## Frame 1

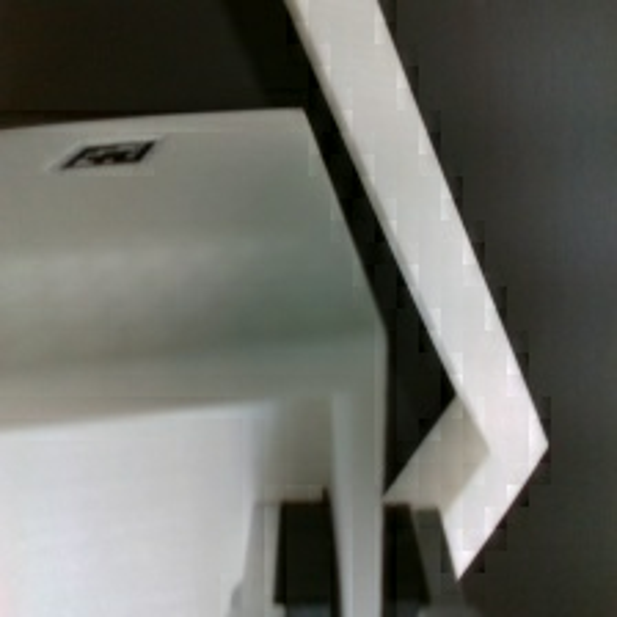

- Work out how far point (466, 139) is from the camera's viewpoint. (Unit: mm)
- 181 millimeters or so.
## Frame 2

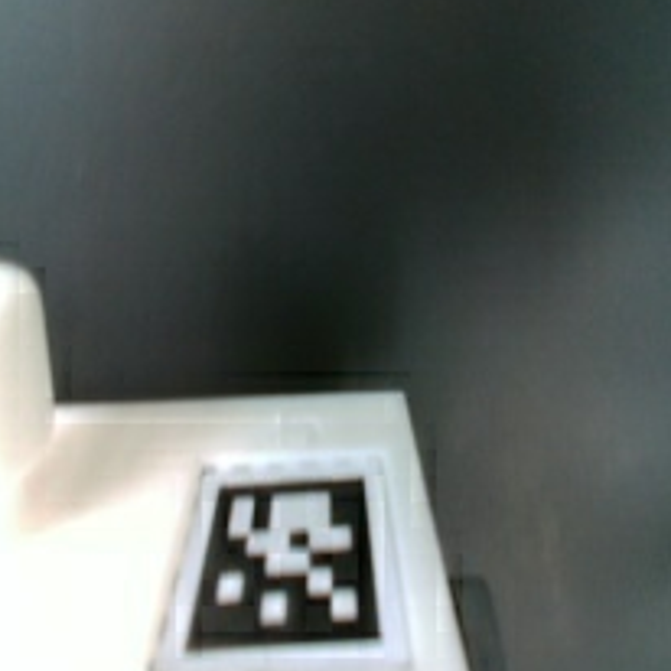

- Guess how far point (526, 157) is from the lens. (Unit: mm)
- 103 millimeters from the camera.
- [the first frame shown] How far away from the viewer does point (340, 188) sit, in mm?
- That's 177 millimeters.
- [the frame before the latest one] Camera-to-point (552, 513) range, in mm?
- 229 millimeters or so.
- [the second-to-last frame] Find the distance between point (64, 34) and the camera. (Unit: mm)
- 151 millimeters.
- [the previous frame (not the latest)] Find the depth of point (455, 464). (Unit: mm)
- Roughly 192 millimeters.
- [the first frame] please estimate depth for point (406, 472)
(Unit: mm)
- That's 207 millimeters.
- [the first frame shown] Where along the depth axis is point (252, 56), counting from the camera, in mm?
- Point (252, 56) sits about 162 millimeters away.
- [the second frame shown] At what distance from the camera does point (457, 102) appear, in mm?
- Estimated at 101 millimeters.
